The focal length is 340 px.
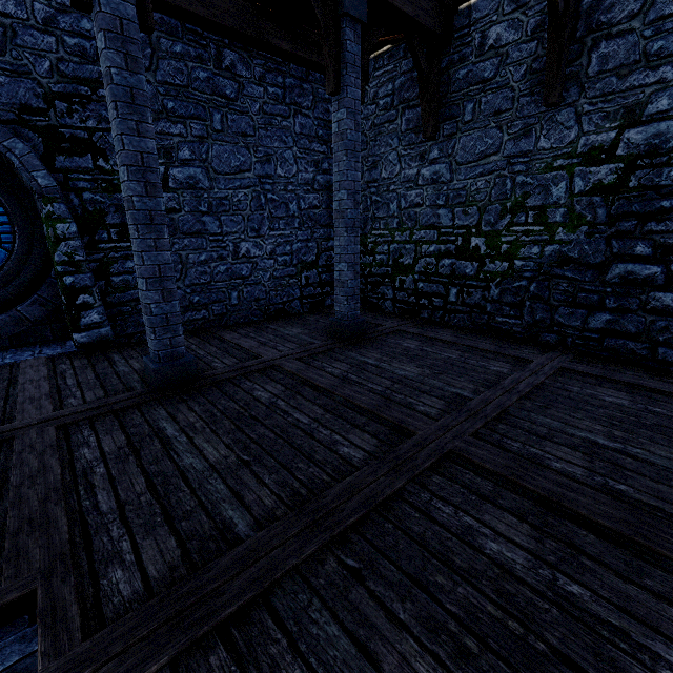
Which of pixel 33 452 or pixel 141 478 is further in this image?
pixel 33 452

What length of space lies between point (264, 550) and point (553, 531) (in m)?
1.88

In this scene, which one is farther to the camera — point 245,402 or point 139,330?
point 139,330

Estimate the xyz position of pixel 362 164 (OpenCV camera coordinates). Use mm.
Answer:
(662, -4419, 8648)

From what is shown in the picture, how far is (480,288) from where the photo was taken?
6945mm

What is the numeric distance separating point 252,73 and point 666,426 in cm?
894

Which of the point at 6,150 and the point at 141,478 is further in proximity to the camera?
the point at 6,150

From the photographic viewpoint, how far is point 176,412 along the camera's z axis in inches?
151

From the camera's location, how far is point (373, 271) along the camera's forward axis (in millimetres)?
9055

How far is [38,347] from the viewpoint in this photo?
6.16m

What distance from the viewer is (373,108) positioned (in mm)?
8055

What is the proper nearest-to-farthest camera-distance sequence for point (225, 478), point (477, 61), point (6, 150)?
point (225, 478) < point (6, 150) < point (477, 61)

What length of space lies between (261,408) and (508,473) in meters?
2.57

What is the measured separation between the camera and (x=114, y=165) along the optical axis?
19.1 ft

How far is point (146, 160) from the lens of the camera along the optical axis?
3.79 meters

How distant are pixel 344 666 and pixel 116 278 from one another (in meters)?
6.67

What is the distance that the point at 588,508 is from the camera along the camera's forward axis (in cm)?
236

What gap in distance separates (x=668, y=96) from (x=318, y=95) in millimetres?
6597

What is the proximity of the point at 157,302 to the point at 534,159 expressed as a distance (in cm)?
642

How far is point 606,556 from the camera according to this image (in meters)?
2.04

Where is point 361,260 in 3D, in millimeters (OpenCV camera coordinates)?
(684, -2112, 9320)

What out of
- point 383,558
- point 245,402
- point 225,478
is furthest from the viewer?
point 245,402

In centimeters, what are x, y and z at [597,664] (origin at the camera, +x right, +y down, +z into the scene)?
(119, 149, 153)
